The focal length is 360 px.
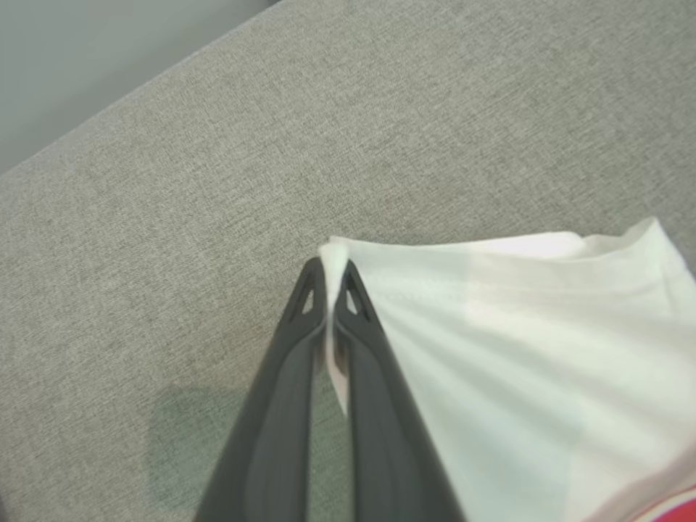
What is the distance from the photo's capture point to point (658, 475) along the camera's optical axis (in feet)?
0.425

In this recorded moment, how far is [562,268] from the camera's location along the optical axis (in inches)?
5.53

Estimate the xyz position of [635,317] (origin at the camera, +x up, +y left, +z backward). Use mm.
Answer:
(-21, -106, -137)

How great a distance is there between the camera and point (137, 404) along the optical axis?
138 millimetres

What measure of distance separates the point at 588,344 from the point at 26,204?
255 mm

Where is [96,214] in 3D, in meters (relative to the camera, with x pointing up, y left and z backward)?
(0.022, 0.117, -0.154)

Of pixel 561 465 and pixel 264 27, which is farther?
pixel 264 27

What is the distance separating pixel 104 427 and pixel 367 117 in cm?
17.3

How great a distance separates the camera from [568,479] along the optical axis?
0.423 feet

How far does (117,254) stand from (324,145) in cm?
10.5

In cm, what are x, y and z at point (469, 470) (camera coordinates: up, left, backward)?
(-7.4, -4.3, -12.9)

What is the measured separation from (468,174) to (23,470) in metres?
0.225

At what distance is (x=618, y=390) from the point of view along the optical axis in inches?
5.25

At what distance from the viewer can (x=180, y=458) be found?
0.135 metres

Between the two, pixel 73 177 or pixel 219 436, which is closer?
pixel 219 436

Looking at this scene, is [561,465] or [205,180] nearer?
[561,465]

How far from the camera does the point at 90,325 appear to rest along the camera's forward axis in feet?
0.474

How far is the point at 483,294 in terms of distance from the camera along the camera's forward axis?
14.0cm

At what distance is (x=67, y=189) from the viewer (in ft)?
0.520

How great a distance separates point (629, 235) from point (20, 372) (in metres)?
0.260

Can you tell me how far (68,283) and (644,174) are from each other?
24.9 cm
